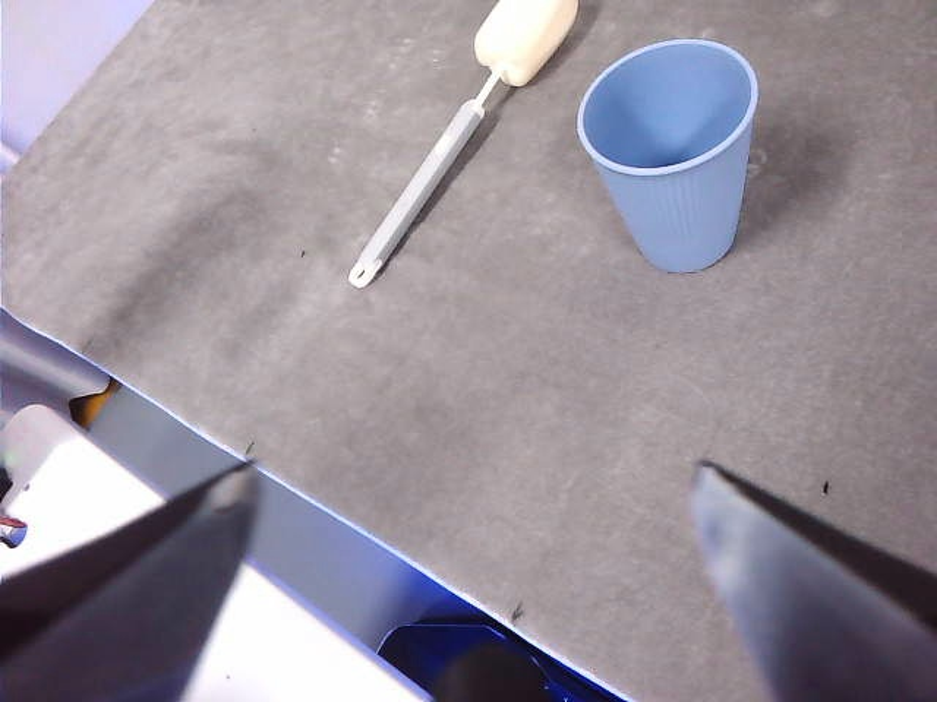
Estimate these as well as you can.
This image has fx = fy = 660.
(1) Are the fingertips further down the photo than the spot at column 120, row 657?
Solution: no
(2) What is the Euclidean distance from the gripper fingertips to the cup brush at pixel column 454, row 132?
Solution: 40.7 cm
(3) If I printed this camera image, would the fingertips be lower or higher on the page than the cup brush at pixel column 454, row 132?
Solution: lower
